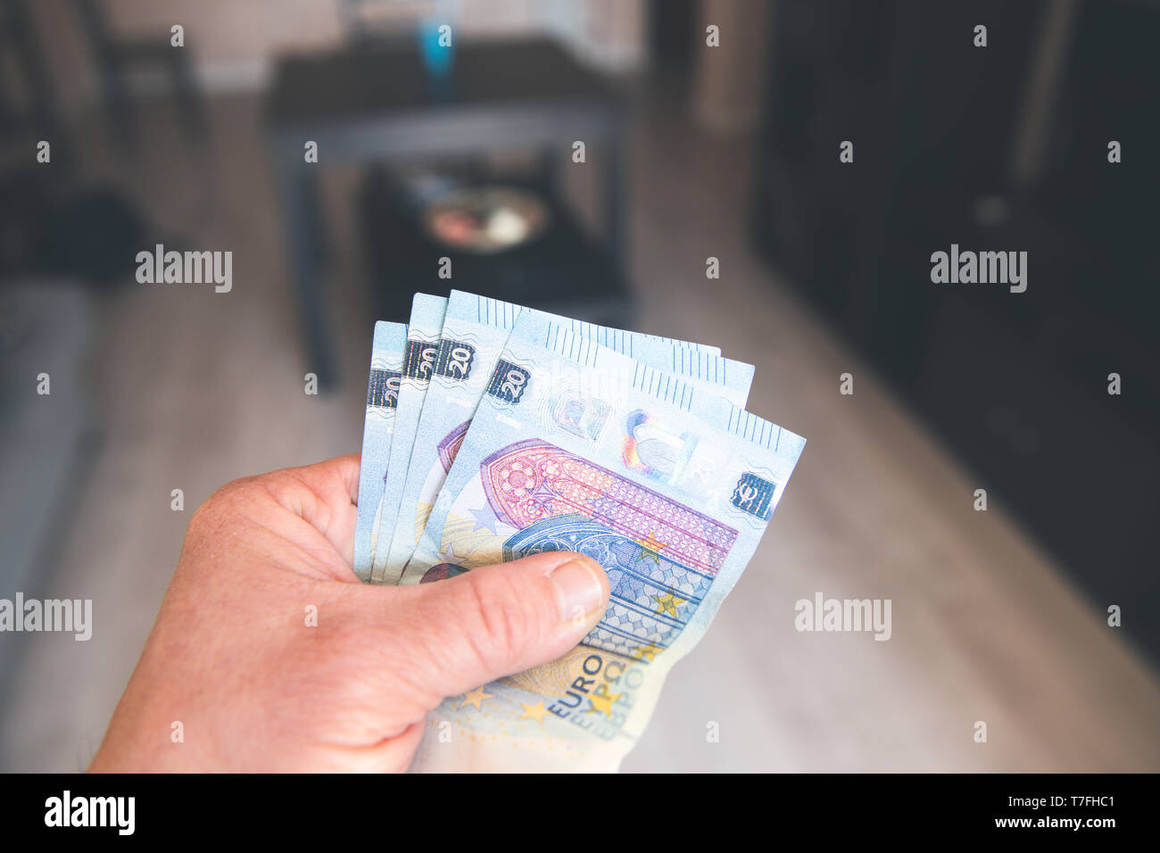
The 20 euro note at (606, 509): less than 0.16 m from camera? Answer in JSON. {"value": false}
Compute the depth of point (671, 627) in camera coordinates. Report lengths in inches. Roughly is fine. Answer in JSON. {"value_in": 10}
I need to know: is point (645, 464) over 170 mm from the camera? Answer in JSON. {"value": true}
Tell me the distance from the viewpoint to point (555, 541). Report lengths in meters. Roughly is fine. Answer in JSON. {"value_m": 0.24}
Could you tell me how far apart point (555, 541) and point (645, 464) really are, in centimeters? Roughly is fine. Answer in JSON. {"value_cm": 3}
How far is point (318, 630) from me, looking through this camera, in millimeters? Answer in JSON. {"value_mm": 218}
